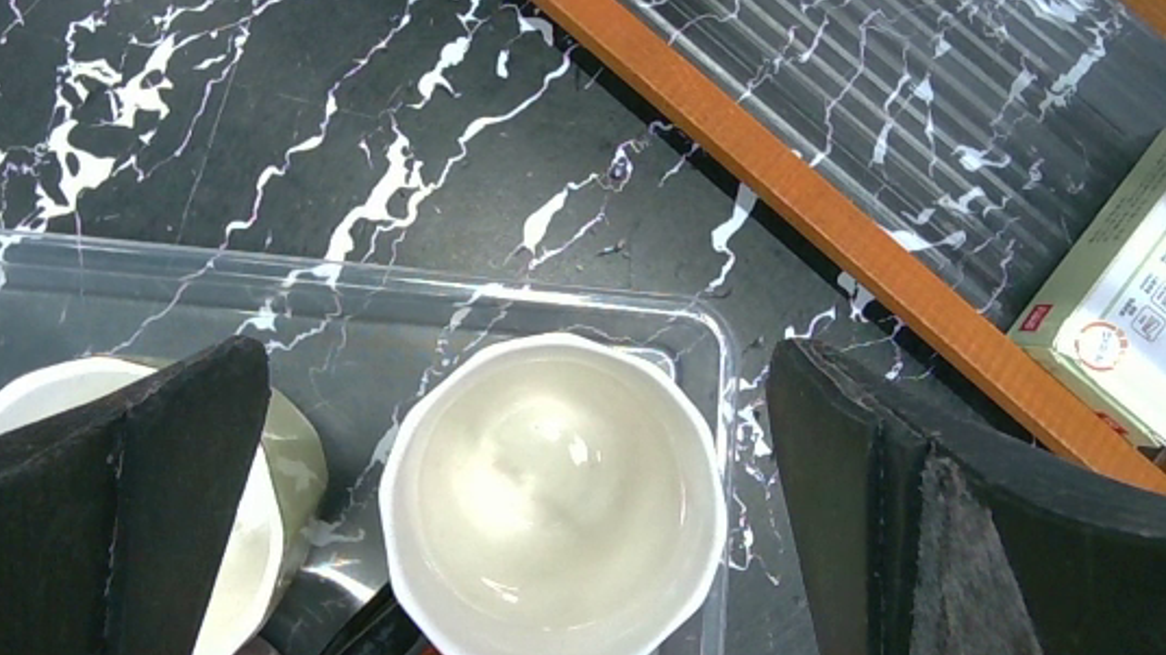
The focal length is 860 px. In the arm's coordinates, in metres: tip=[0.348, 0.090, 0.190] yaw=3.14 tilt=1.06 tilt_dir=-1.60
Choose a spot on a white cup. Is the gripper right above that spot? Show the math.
White cup: at (553, 497)
Where the gripper would land: (510, 370)
Offset right in the image ≈ 0.012 m
Offset up in the image ≈ -0.033 m
Image right, in the arm's axes = (cos(yaw), sin(yaw)) = (cos(3.14), sin(3.14)) = (-1.000, 0.002)
Image up, in the arm's axes = (-sin(yaw), cos(yaw)) = (-0.002, -1.000)
Move = offset right × image right + offset up × image up = 0.012 × (-1.000, 0.002) + (-0.033) × (-0.002, -1.000) = (-0.012, 0.033) m
New position = tip + move = (0.348, 0.090) + (-0.012, 0.033) = (0.336, 0.123) m
Distance to move = √((-0.012)² + 0.033²) = 0.035 m
Lined up (within 0.02 m)? 0.035 ≥ 0.02, so no
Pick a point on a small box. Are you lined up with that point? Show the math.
Small box: at (1143, 318)
Where the gripper would land: (510, 370)
Offset right in the image ≈ 0.222 m
Offset up in the image ≈ 0.020 m
Image right, in the arm's axes = (cos(yaw), sin(yaw)) = (cos(3.14), sin(3.14)) = (-1.000, 0.002)
Image up, in the arm's axes = (-sin(yaw), cos(yaw)) = (-0.002, -1.000)
Move = offset right × image right + offset up × image up = 0.222 × (-1.000, 0.002) + 0.020 × (-0.002, -1.000) = (-0.222, -0.020) m
New position = tip + move = (0.348, 0.090) + (-0.222, -0.020) = (0.126, 0.070) m
Distance to move = √((-0.222)² + (-0.020)²) = 0.223 m
Lined up (within 0.02 m)? 0.223 ≥ 0.02, so no
